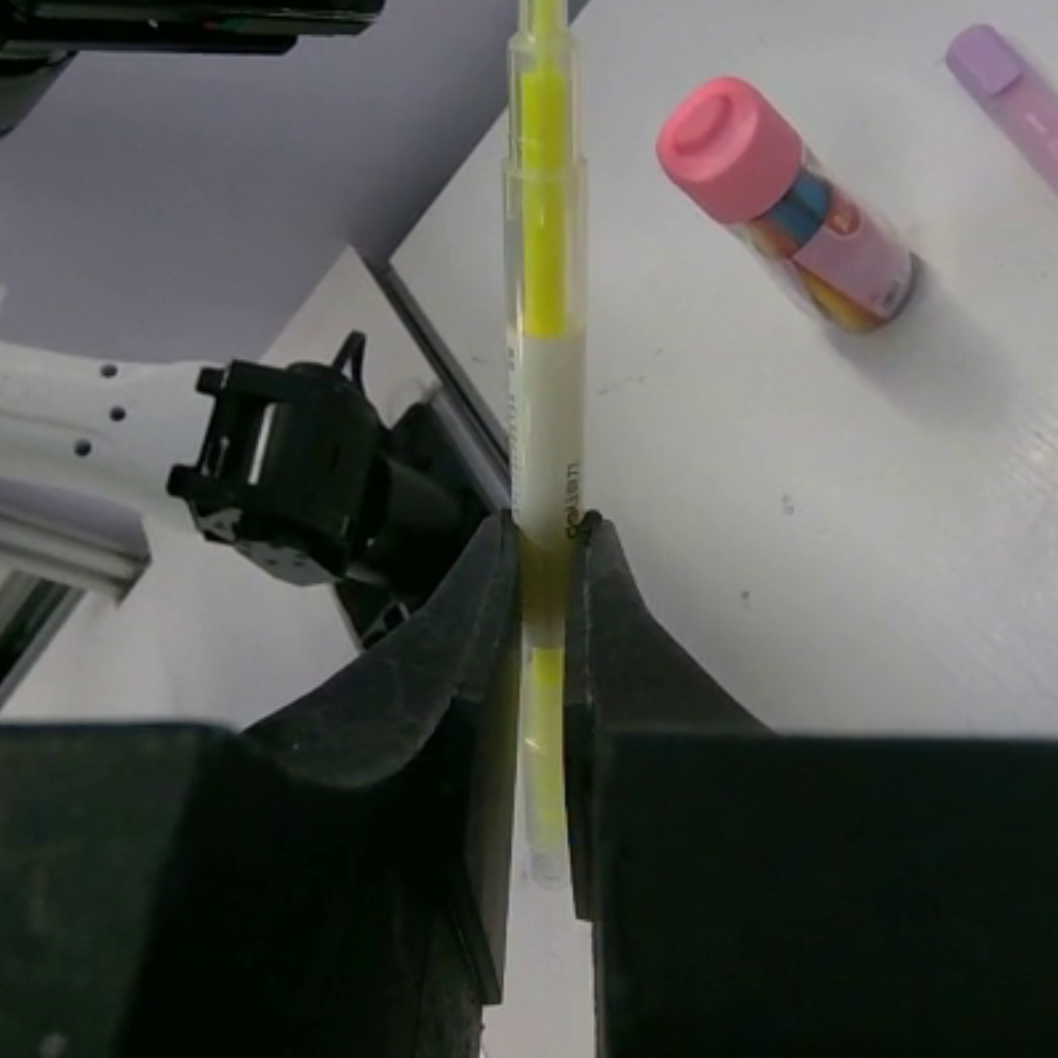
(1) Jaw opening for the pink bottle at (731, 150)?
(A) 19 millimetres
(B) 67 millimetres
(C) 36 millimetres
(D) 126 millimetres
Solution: C
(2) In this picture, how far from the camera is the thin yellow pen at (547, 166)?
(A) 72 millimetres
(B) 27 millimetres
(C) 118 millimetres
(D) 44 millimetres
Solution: C
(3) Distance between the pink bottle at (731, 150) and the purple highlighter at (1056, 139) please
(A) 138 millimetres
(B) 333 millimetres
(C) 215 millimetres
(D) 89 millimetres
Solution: A
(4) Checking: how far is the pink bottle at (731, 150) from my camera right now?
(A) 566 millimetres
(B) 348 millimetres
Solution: B
